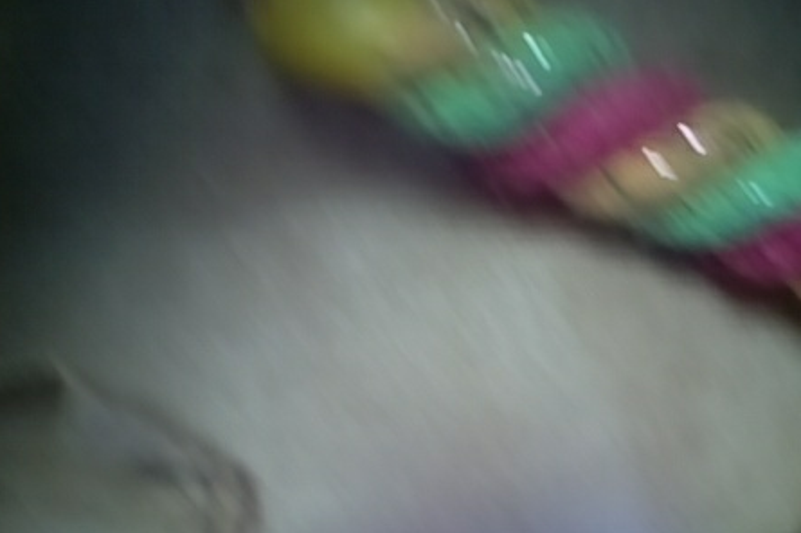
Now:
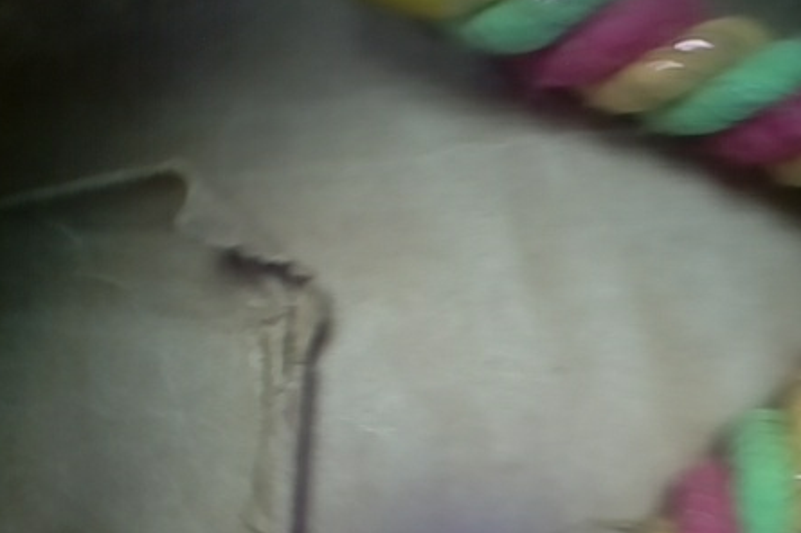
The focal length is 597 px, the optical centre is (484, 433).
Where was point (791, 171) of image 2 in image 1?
out of view
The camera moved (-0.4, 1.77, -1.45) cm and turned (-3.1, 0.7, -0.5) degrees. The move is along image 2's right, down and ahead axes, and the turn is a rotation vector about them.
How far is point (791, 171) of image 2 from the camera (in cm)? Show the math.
Same point in image 1: out of view, so can't triangulate
Depth by eye ≈ 8.4 cm
